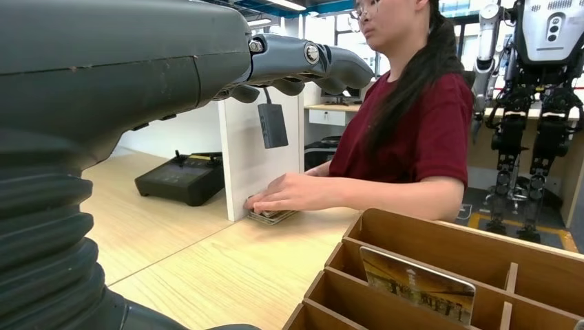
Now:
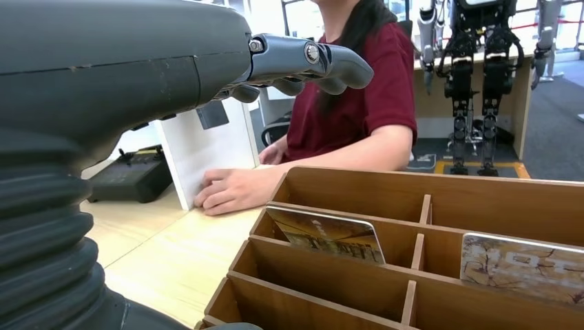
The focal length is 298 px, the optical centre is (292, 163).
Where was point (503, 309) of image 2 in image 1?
out of view
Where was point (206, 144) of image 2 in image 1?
[263, 162]
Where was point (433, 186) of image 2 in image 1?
[521, 256]
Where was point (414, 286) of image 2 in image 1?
out of view
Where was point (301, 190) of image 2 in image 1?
[374, 231]
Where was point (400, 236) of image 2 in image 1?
[483, 300]
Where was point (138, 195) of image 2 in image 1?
[188, 198]
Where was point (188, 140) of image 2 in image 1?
[247, 155]
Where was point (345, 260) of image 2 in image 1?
[426, 313]
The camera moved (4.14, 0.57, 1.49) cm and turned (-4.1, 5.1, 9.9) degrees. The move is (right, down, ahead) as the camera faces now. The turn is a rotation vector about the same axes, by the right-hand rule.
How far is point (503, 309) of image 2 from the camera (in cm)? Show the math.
Same point in image 1: out of view, so can't triangulate
Estimated depth ≈ 12.0 cm
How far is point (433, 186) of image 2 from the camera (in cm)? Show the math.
Same point in image 1: (521, 256)
Lens distortion: small
Corrected for the turn = (521, 256) rotated by (4.1, -5.1, -9.9) degrees = (488, 193)
Shift in x = 488 − 433 = 55 px
Pixels from centre = 488 − 292 = 196 px
Depth = (focal length × move right − pixels from centre × move ahead) ÷ shift = (298 × 4.14 − 196 × 1.49) ÷ 55 = (1233.72 − 292.04) ÷ 55 = 941.68 ÷ 55 = 17.1 cm
